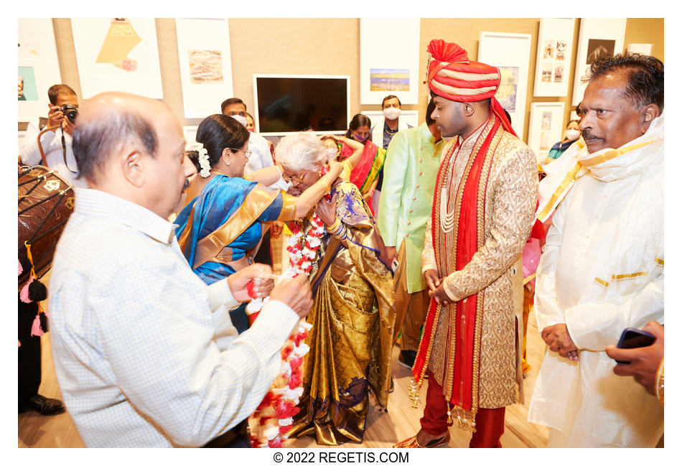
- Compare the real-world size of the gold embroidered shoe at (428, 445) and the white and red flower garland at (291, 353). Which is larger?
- the white and red flower garland
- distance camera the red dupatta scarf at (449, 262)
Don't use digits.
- one hundred ninety-two centimetres
